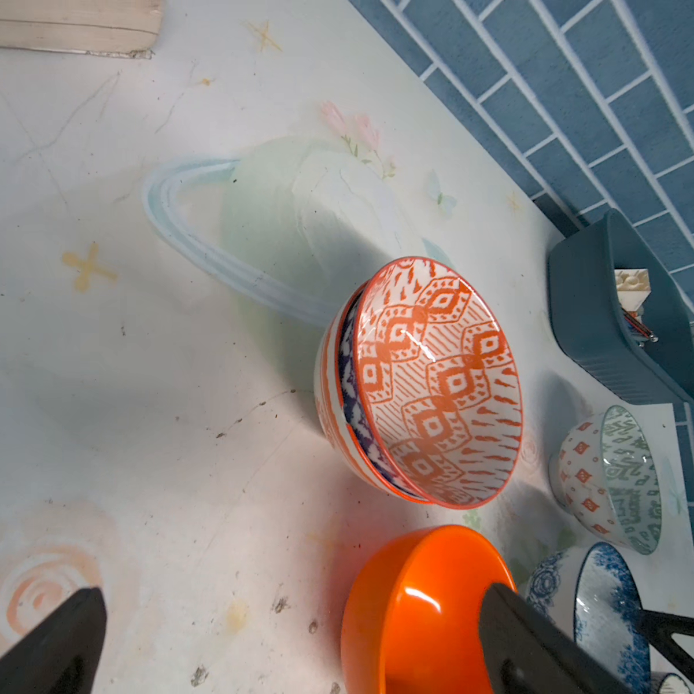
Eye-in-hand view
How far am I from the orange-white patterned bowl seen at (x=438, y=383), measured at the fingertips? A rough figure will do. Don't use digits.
Eighteen centimetres.
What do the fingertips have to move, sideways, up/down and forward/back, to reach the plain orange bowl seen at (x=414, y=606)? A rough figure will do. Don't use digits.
Eight centimetres to the right, fourteen centimetres down, nine centimetres forward.
